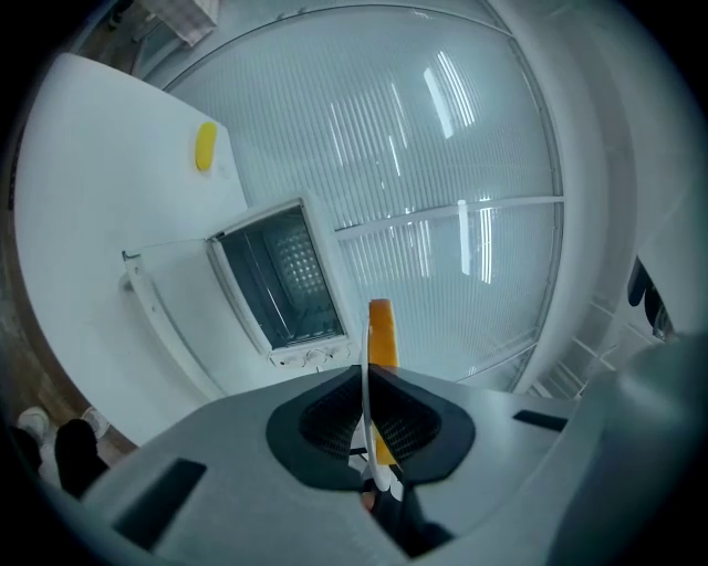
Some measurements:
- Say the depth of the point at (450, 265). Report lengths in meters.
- 0.658 m
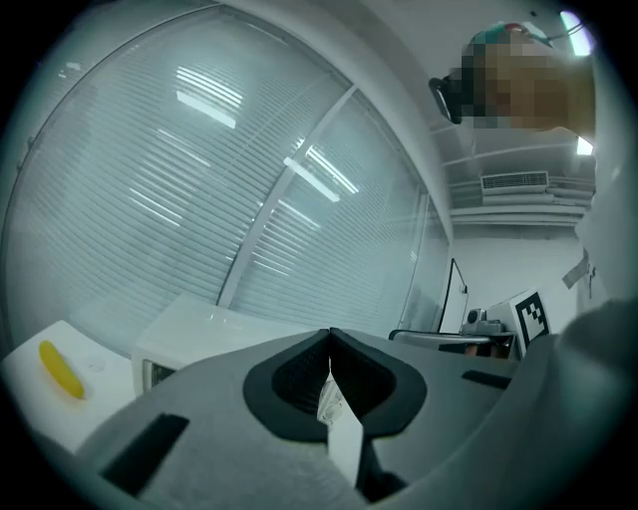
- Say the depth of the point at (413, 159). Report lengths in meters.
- 0.998 m
